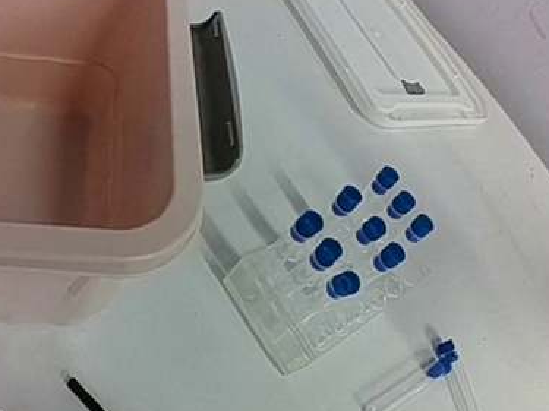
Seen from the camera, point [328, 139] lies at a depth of 17.3 in.
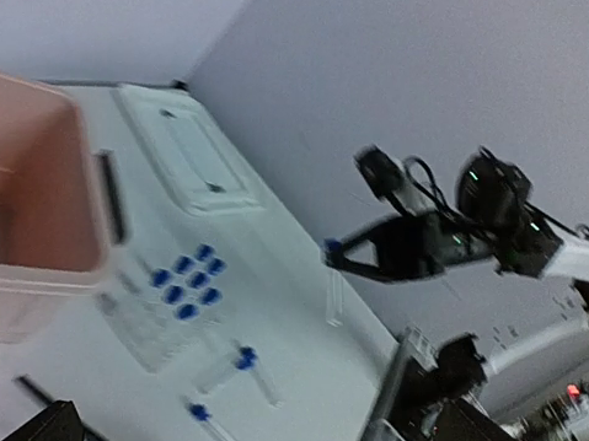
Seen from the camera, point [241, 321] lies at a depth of 21.0 in.
